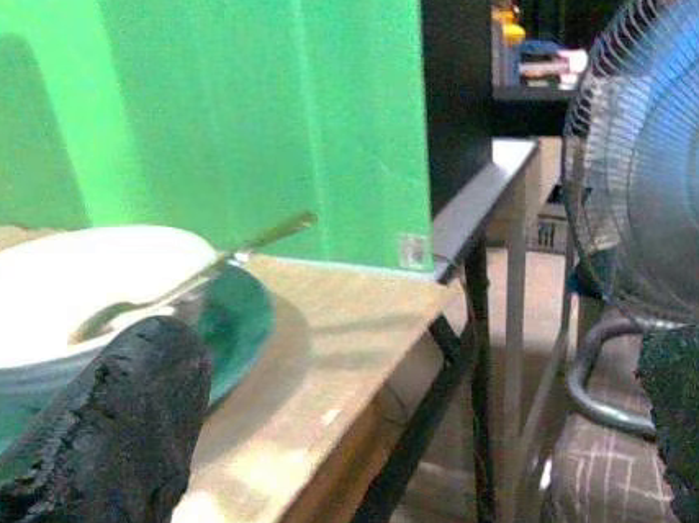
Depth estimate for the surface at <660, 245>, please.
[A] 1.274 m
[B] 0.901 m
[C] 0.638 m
C
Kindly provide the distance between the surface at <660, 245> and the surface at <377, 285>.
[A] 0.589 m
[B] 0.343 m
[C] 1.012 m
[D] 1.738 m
B
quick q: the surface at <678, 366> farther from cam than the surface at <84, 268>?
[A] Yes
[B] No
B
